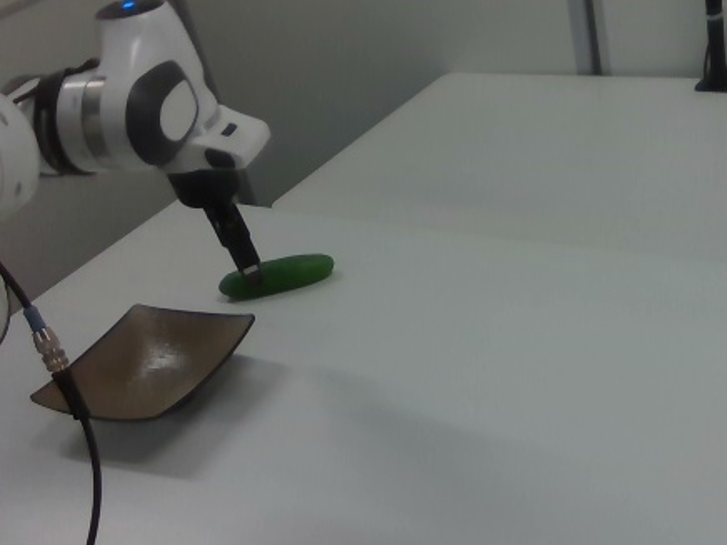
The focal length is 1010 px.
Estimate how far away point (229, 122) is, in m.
1.099
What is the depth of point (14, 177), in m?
0.761
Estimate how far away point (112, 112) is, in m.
0.952
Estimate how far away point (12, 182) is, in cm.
76.0
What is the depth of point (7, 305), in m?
0.663
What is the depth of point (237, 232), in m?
1.135
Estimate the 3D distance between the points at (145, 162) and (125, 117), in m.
0.051
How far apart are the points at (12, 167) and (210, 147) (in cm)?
32.7
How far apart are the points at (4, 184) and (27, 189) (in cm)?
3.1
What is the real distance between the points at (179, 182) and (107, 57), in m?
0.178
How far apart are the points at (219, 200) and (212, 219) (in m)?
0.039
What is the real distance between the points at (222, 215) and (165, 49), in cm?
21.2
